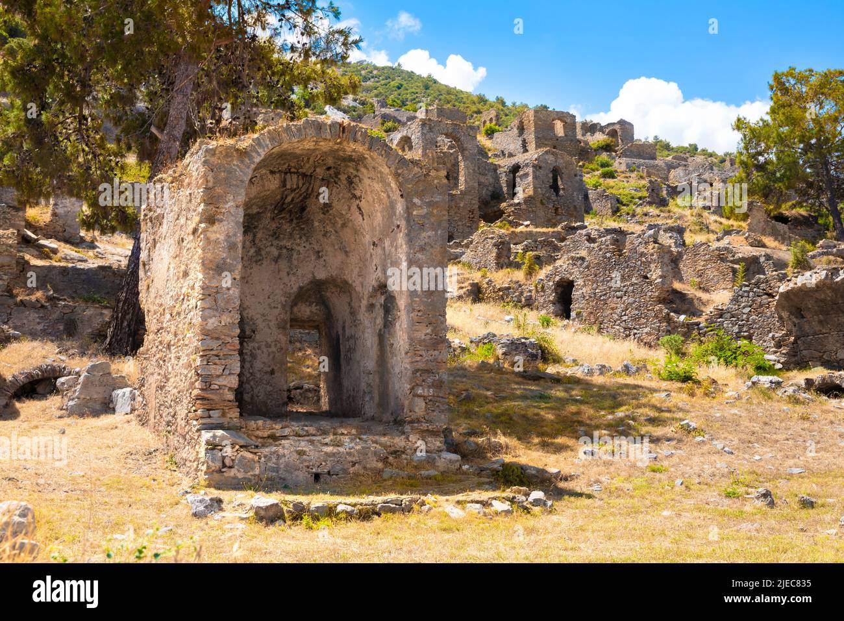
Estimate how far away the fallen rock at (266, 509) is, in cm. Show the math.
Edges: (251, 509), (284, 509)
Real span: about 33.8 cm
Apparent span = 284 - 251 = 33 px
Focal length: about 710 px
Distance = focal length * real span / apparent span = 710 * 33.8 / 33 = 727.2 cm
